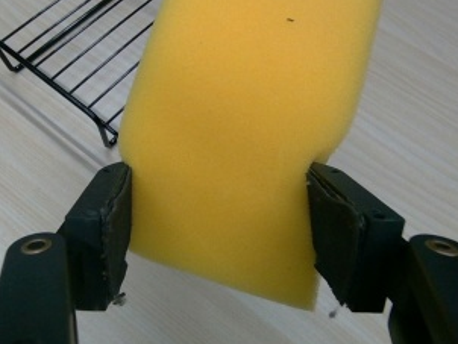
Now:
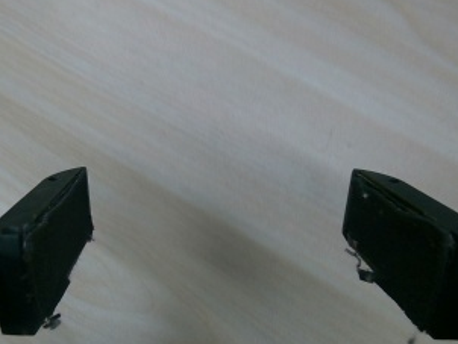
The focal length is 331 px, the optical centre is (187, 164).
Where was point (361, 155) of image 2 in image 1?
out of view
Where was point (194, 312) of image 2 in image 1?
out of view
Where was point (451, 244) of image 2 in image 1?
on the gripper
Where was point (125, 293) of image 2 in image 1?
out of view
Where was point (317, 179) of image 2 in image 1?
out of view
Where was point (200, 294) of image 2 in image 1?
out of view
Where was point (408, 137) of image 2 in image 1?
out of view
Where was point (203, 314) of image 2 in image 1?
out of view
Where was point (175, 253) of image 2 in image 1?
out of view
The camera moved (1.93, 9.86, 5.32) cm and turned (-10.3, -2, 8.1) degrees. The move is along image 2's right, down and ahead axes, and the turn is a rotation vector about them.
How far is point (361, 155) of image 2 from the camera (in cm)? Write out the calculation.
Same point in image 1: out of view, so can't triangulate
Depth ~ 15.8 cm
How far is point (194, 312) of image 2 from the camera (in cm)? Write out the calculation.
Same point in image 1: out of view, so can't triangulate
Depth ~ 14.4 cm
